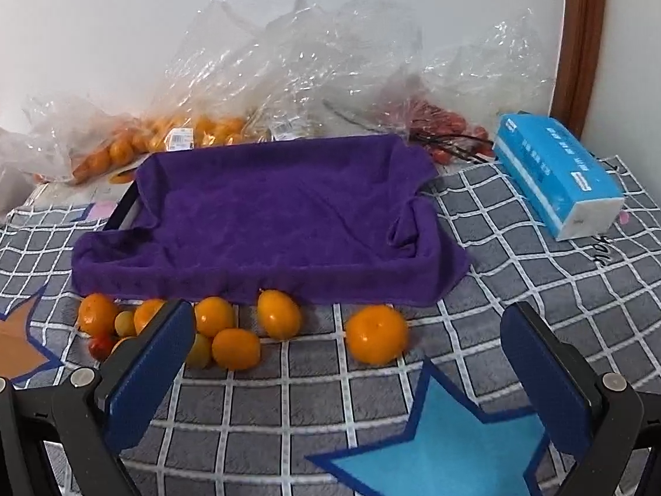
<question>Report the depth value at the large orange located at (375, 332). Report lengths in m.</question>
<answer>Roughly 0.226 m</answer>
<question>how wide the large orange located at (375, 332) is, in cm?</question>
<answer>Roughly 4.2 cm</answer>
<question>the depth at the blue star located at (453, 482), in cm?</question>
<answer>Roughly 16.0 cm</answer>
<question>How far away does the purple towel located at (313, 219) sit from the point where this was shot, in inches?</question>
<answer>Roughly 14.1 in</answer>
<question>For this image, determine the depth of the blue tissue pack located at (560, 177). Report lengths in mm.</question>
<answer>Roughly 302 mm</answer>
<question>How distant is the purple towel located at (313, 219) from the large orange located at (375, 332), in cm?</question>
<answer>Roughly 15.8 cm</answer>
